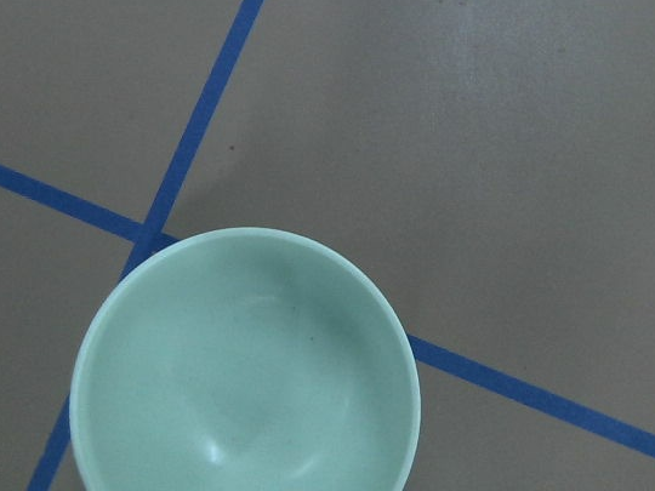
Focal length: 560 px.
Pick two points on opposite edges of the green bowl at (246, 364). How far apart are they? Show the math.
Real size ≈ 12.1 cm
Edges: (78, 359), (413, 359)
Apparent size = 413 − 78 = 335 px
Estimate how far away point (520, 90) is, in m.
0.263
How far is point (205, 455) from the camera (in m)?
0.238
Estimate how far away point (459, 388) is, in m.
0.255
